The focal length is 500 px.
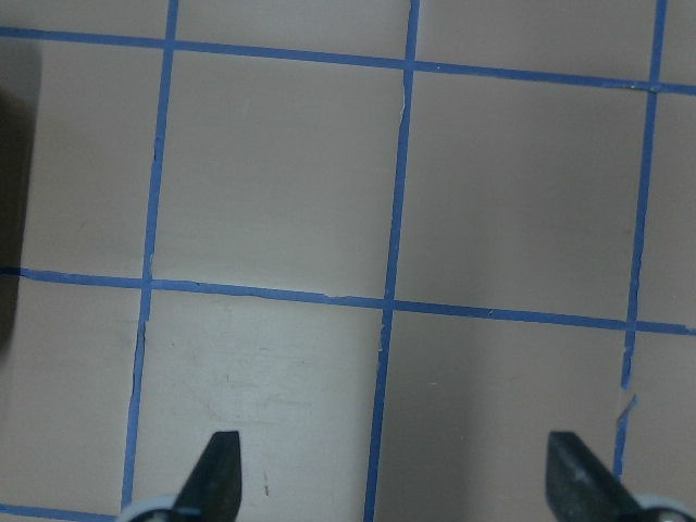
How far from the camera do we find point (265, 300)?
1.634 ft

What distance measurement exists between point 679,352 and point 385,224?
317mm

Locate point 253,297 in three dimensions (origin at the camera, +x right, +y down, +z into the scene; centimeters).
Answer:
(-9.6, 3.4, 49.8)

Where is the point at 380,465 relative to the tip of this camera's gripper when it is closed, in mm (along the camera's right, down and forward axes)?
(16, 142, 336)

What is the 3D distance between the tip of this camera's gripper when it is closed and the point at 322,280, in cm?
34.3

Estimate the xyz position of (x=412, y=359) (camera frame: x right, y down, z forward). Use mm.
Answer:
(61, 95, 497)

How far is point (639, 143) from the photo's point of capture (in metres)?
0.499

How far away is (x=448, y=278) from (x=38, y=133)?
43.2 centimetres

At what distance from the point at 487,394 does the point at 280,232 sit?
260mm

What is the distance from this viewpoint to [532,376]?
49.7 cm

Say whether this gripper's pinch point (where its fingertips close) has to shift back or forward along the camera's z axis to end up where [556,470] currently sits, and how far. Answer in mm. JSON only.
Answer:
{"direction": "back", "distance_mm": 21}

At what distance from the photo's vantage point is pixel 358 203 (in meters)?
0.499

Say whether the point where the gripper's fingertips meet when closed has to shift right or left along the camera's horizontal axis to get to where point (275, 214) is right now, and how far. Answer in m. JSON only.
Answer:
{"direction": "left", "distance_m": 0.087}

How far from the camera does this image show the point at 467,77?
1.638 feet

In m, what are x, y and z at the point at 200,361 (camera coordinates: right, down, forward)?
(-0.148, 0.097, 0.497)

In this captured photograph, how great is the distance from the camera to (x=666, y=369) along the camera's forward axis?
0.497 meters

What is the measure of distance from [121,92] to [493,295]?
419 mm

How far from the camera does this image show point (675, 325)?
498mm

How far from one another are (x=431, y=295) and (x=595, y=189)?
0.633ft

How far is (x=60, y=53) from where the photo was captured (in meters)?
0.500

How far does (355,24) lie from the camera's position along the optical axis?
500mm

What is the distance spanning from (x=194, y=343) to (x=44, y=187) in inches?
8.45
